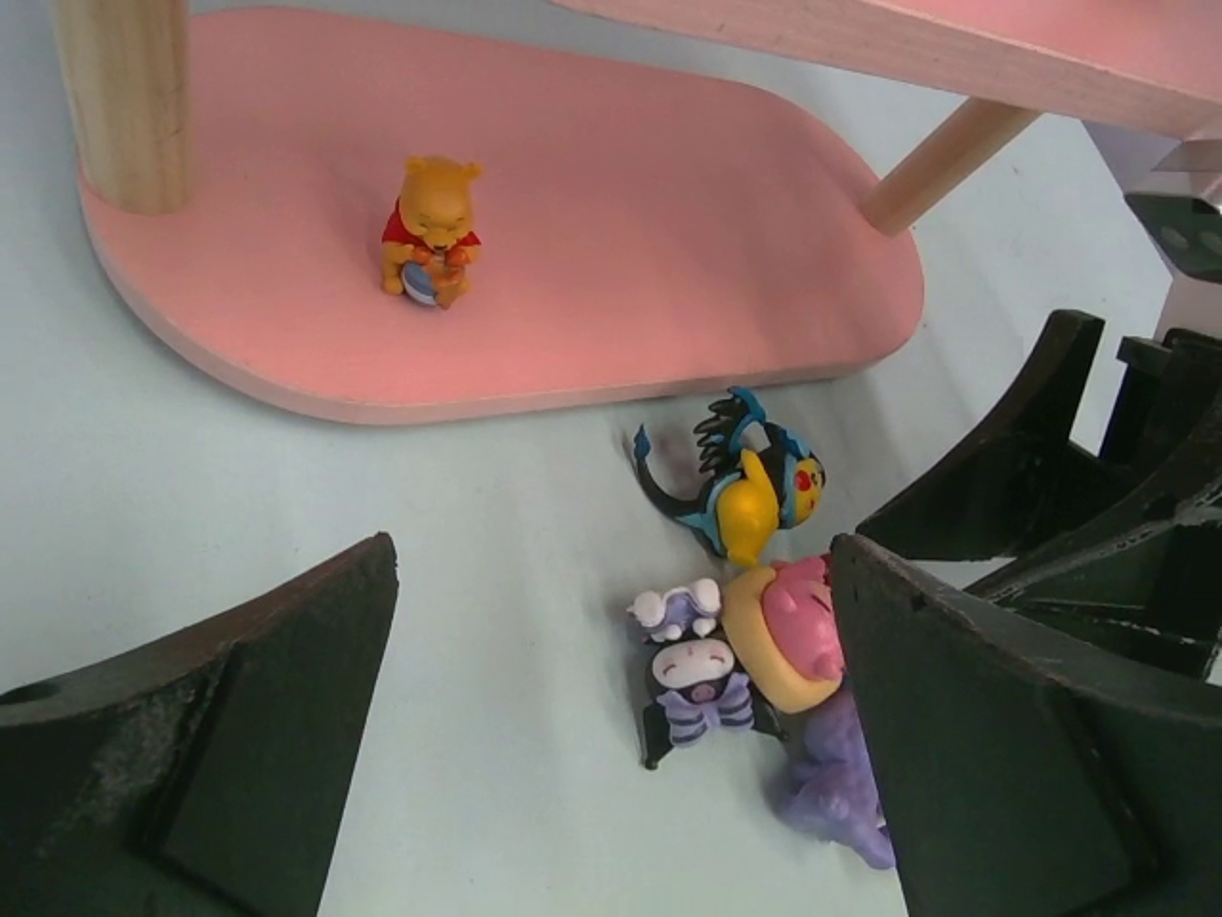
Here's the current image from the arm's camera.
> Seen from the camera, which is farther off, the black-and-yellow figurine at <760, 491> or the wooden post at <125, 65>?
the black-and-yellow figurine
